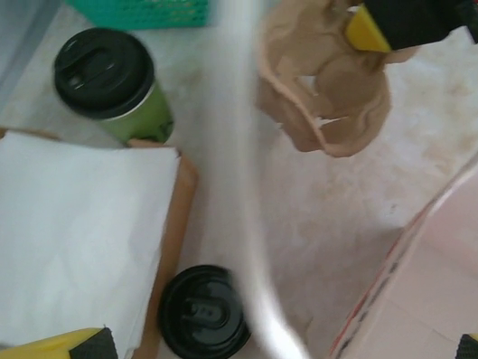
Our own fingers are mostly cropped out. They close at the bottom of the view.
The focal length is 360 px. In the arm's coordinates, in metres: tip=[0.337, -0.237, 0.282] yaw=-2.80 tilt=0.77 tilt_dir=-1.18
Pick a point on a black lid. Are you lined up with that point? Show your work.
Black lid: pixel (103, 67)
Going straight down, the gripper lands at: (297, 339)
Offset right in the image ≈ -0.162 m
Offset up in the image ≈ 0.218 m
Image right, in the arm's axes = (cos(yaw), sin(yaw)) = (cos(-2.80), sin(-2.80)) = (-0.942, -0.335)
Image up, in the arm's axes = (-sin(yaw), cos(yaw)) = (0.335, -0.942)
Move = offset right * image right + offset up * image up = -0.162 * (-0.942, -0.335) + 0.218 * (0.335, -0.942) = (0.226, -0.151) m
Target = tip + move = (0.337, -0.237) + (0.226, -0.151) = (0.563, -0.388) m
Distance to move = sqrt(0.226^2 + (-0.151)^2) = 0.272 m
Lined up (within 0.02 m)? 0.272 >= 0.02, so no
